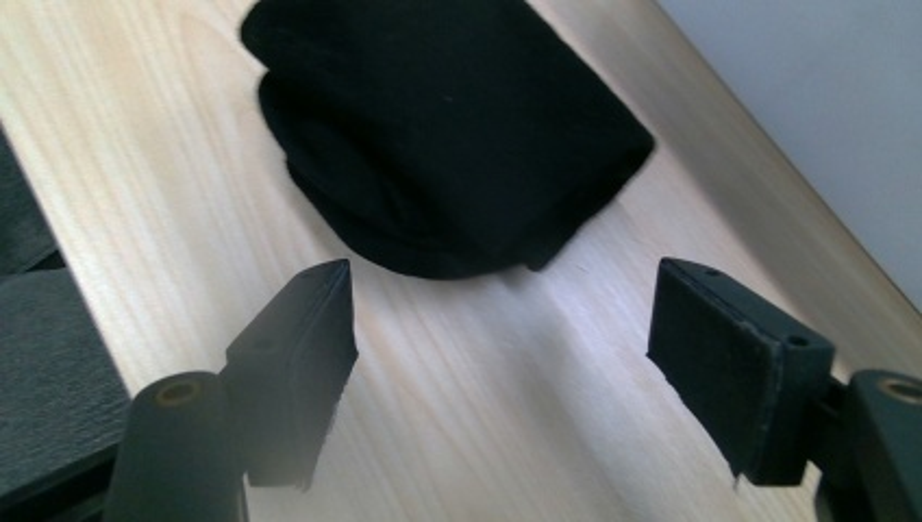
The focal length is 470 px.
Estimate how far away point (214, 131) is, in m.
0.16
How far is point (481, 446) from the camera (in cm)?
14.1
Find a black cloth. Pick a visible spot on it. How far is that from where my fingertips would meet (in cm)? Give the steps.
Where the fingertips would meet: at (497, 288), depth ≈ 11.2 cm
Black cloth: at (462, 142), depth ≈ 12.0 cm
Ahead = object depth − fingertip depth = 12.0 − 11.2 = 0.8 cm
Right of the fingertips ≈ -0.8 cm
Down from the fingertips ≈ -3.6 cm
Straight-line distance = √(ahead² + right² + down²) = √(0.8² + (-0.8)² + (-3.6)²) = 3.8 cm
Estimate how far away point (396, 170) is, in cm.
12.5
